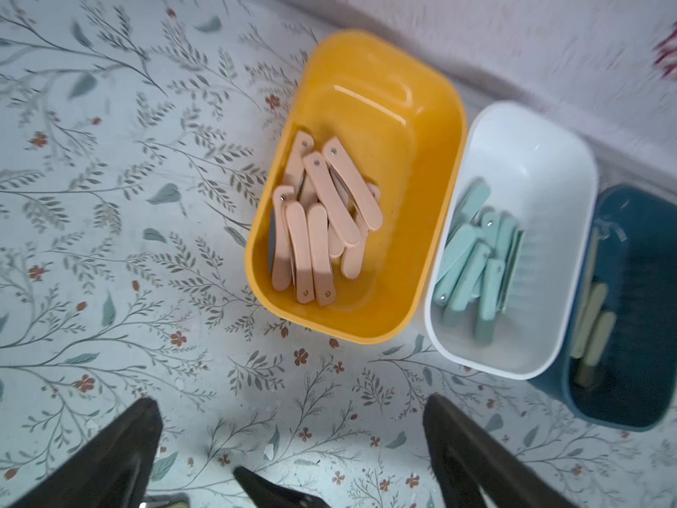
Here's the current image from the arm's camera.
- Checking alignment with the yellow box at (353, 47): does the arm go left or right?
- right
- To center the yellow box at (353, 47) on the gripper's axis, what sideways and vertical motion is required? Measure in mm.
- right by 49 millimetres, up by 126 millimetres
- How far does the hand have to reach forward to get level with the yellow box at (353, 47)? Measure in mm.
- 245 millimetres
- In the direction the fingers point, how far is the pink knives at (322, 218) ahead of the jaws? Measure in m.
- 0.203 metres
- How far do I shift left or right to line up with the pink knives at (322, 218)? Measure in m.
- right by 0.022 metres
